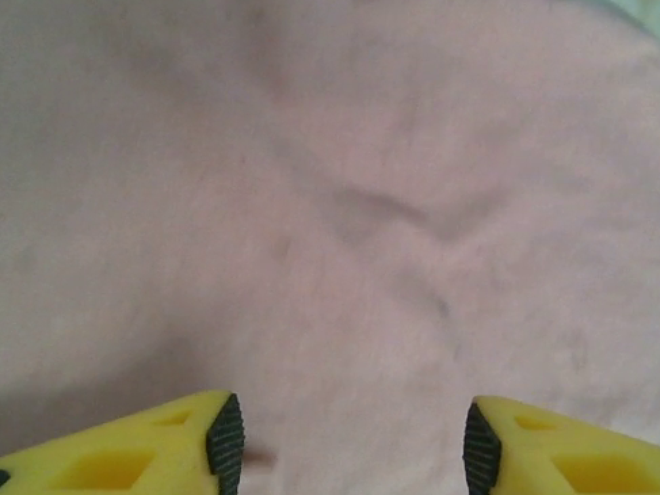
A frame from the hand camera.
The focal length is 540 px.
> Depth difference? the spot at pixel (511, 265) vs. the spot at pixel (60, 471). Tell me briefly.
It's 13.6 cm farther away.
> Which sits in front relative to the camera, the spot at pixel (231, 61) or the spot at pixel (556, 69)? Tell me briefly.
Going with the spot at pixel (231, 61).
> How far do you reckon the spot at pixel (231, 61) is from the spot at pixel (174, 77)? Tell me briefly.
Approximately 1.7 cm.
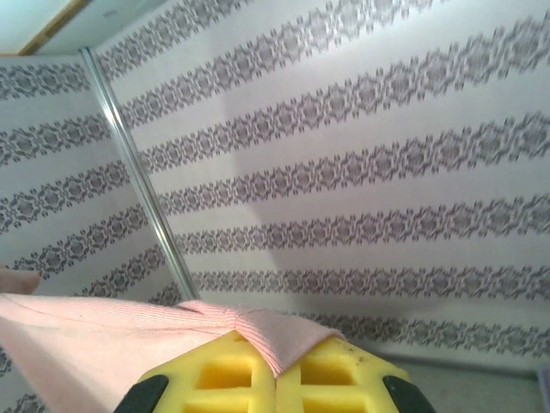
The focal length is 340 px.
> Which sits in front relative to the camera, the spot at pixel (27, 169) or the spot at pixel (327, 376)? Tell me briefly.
Going with the spot at pixel (327, 376).
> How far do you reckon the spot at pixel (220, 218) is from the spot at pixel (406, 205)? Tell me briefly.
Approximately 48.6 cm.
